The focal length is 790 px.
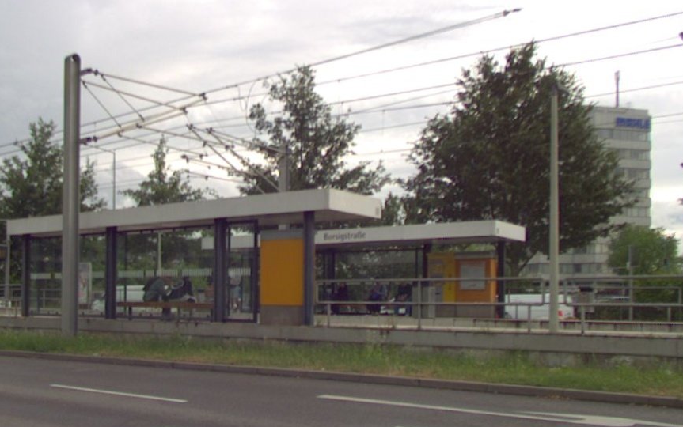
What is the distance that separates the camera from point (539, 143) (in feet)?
120

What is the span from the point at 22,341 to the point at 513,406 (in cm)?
1220

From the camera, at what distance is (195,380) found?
1250 cm

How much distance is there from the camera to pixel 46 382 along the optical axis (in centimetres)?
1233

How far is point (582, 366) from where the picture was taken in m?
12.9

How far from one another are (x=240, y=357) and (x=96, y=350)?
13.0 feet

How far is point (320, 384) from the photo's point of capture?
12.1 meters

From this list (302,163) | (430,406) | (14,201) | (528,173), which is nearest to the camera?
(430,406)

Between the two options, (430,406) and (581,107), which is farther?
(581,107)

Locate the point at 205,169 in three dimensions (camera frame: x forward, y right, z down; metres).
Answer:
(26.90, -4.68, -1.49)

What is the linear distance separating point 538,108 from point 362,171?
1261 centimetres

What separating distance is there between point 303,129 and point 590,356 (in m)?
34.5

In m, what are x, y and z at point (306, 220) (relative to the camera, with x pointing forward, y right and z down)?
(17.89, -0.81, 0.15)

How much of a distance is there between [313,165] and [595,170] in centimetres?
1388

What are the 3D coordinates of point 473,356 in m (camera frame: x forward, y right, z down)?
(12.86, 2.03, 2.20)

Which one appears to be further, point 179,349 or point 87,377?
point 179,349

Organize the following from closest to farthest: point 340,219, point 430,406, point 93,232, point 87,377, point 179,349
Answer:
point 430,406, point 87,377, point 179,349, point 340,219, point 93,232

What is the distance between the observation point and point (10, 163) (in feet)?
188

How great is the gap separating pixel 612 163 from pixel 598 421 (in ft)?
97.3

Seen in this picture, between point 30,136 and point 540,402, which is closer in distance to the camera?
point 540,402

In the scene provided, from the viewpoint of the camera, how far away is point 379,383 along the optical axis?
473 inches

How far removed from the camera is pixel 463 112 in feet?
134

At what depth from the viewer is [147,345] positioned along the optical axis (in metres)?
16.0
